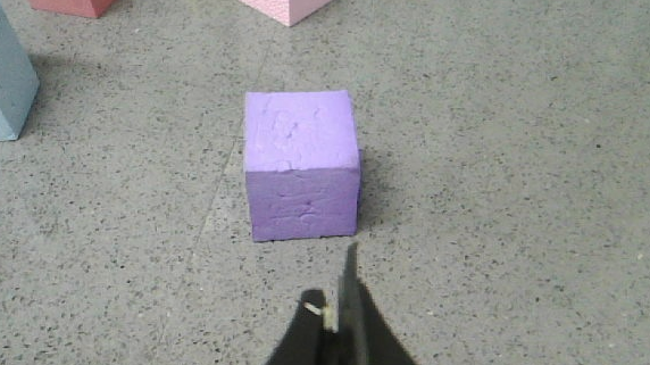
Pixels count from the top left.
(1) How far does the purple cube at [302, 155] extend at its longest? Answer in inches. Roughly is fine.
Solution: About 3in.
